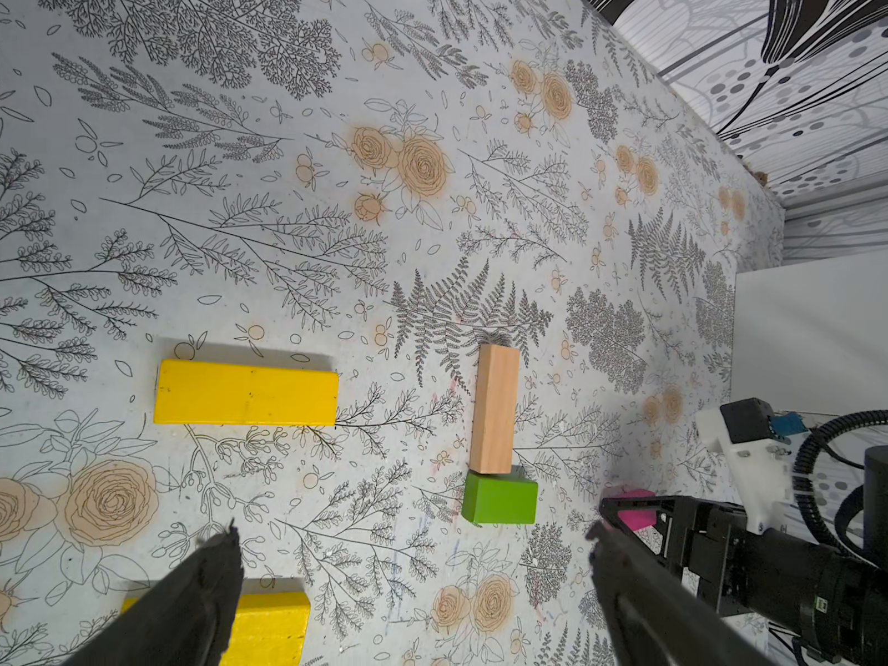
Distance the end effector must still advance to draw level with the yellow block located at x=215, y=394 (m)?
0.095 m
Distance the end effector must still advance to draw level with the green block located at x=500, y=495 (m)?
0.131 m
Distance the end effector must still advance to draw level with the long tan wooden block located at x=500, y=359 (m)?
0.179 m
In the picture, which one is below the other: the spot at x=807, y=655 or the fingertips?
the spot at x=807, y=655
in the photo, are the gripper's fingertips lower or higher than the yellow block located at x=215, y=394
lower
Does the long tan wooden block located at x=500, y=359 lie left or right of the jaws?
right
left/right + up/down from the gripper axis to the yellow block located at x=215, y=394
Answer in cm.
left by 9.7 cm, then down by 2.3 cm
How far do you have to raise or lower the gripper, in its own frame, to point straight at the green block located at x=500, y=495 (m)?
down by 0.132 m
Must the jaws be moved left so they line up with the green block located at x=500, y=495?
no
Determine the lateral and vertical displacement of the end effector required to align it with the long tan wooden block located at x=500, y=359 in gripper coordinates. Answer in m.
right by 0.069 m, then down by 0.053 m
